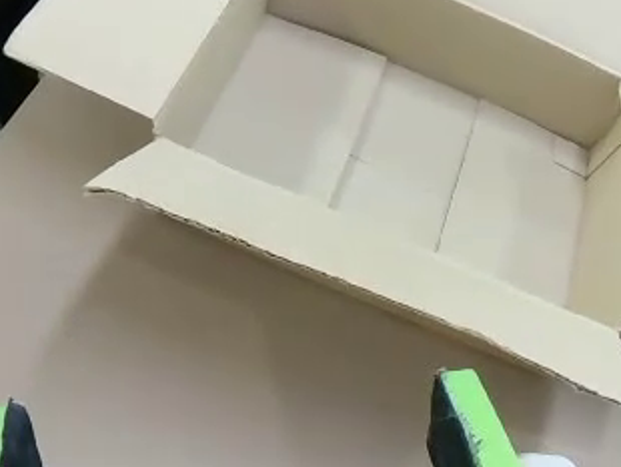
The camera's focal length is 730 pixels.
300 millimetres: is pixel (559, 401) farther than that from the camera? yes
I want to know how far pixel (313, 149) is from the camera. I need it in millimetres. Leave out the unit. 610
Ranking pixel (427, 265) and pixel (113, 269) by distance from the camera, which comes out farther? pixel (113, 269)
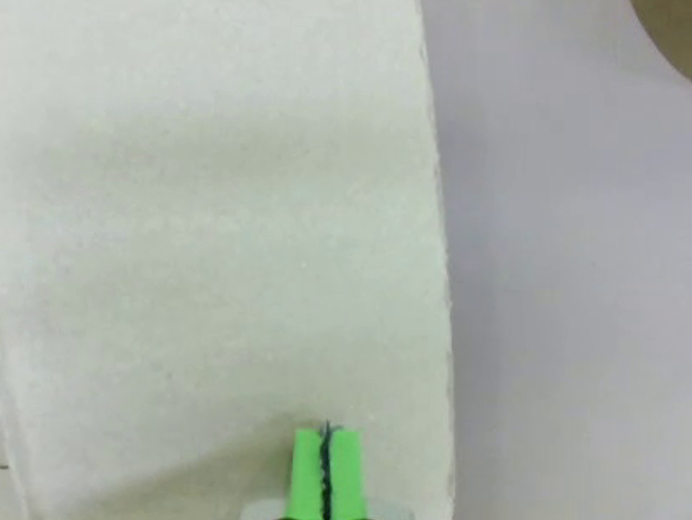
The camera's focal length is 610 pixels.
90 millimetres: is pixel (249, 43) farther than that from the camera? yes
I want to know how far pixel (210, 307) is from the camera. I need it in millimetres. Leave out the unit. 124
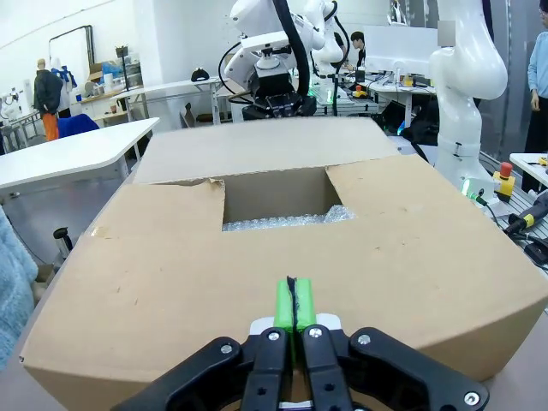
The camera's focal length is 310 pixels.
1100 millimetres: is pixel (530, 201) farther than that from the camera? no
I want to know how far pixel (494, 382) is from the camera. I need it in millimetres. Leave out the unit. 188
